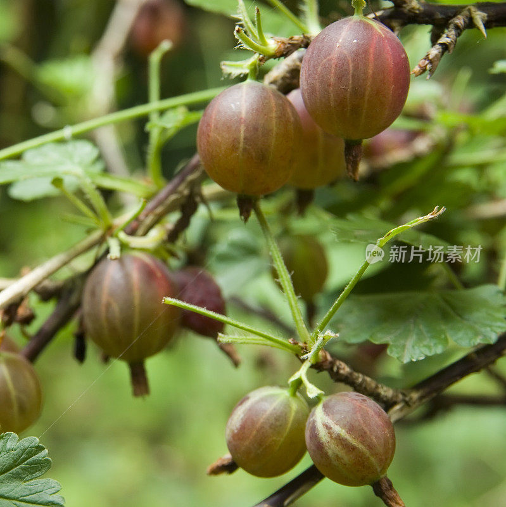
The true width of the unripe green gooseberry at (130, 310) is 0.7 inches.
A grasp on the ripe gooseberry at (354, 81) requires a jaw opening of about 0.6 inches.
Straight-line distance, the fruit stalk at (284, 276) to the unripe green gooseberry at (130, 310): 1.1 inches.
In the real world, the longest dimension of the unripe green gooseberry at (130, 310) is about 1.0 inches.
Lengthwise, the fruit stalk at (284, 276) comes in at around 0.9 inches.
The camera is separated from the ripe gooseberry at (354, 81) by 5.1 inches.
